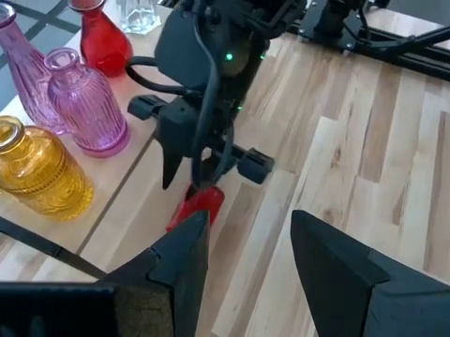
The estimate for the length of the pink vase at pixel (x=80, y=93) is 12.6 cm.
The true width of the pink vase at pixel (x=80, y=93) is 5.7 cm.
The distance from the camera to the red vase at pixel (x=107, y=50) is 39.8 cm.
